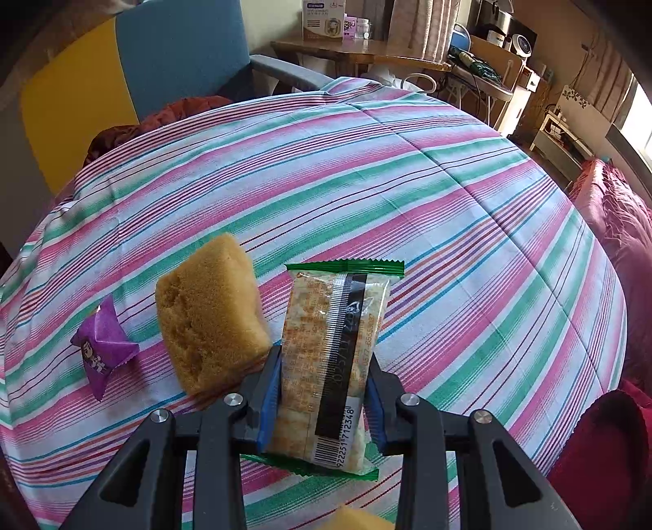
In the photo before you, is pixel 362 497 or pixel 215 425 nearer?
pixel 215 425

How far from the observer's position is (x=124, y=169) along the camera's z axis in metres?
0.203

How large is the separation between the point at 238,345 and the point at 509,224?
0.266 metres

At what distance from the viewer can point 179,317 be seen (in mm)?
118

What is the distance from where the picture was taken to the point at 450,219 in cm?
19.5

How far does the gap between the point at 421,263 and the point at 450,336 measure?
0.183ft

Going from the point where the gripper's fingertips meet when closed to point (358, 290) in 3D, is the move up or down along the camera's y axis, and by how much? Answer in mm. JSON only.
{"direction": "up", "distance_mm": 34}

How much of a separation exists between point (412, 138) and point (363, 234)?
0.179m

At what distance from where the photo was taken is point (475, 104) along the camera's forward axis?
42.78 inches

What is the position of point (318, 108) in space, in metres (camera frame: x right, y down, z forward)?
(-0.003, -0.243, 0.283)

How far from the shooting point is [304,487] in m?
0.103

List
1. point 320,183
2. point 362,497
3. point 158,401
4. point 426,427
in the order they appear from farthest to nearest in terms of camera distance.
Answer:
point 320,183
point 158,401
point 362,497
point 426,427

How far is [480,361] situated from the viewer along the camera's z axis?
13.7 cm

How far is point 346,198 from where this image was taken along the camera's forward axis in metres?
0.199

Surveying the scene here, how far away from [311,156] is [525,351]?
25.8 cm

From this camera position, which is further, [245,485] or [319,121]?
[319,121]

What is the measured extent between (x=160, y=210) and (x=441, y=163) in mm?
295

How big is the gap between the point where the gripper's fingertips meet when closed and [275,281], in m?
0.060

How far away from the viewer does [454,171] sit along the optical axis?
0.753 ft

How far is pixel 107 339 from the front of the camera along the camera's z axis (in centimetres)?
11.2

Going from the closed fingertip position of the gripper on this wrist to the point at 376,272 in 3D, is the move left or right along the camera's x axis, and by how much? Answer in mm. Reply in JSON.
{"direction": "right", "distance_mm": 26}

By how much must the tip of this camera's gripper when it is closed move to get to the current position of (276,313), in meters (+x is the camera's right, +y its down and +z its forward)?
(-0.028, -0.019, 0.023)

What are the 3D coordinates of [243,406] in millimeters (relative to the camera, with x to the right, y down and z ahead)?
(-26, 40, 73)

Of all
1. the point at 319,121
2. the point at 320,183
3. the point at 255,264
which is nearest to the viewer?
the point at 255,264

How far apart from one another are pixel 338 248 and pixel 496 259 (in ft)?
0.451

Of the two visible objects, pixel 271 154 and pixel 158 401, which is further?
pixel 271 154

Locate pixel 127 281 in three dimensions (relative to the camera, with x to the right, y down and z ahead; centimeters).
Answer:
(-15.5, -0.3, 15.7)
